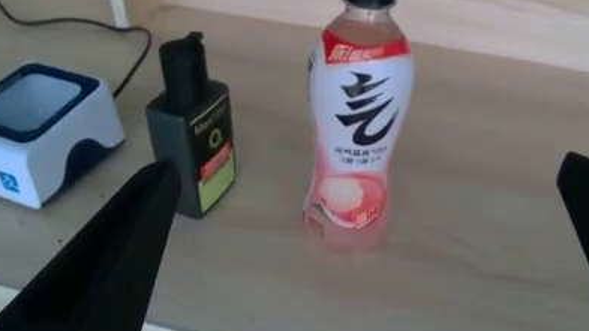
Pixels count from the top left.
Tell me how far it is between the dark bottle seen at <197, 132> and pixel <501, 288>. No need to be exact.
I'd say 26 centimetres.

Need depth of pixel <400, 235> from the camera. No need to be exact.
40 centimetres from the camera.

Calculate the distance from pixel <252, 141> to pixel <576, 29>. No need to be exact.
That's roughly 44 centimetres.

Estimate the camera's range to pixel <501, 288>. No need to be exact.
It's roughly 36 centimetres from the lens.

